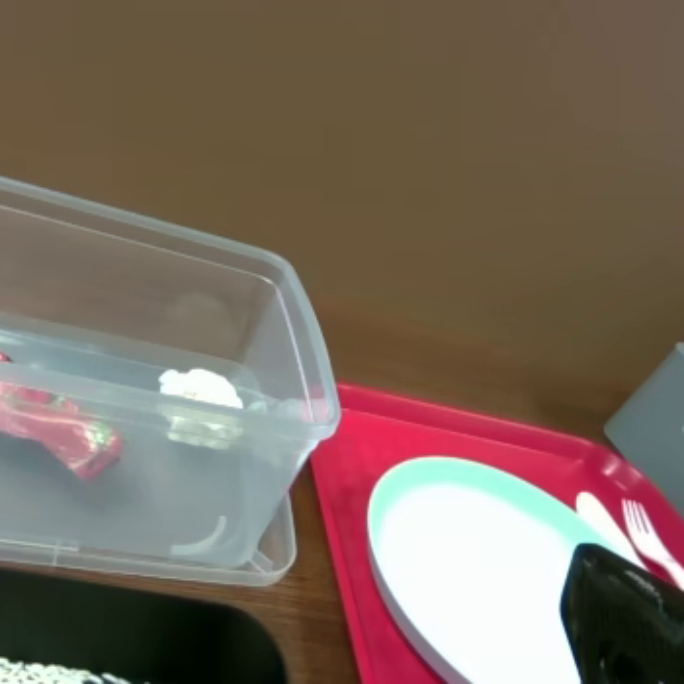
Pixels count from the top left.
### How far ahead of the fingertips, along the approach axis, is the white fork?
Approximately 271 millimeters.

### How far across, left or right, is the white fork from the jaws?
Right 269 millimeters.

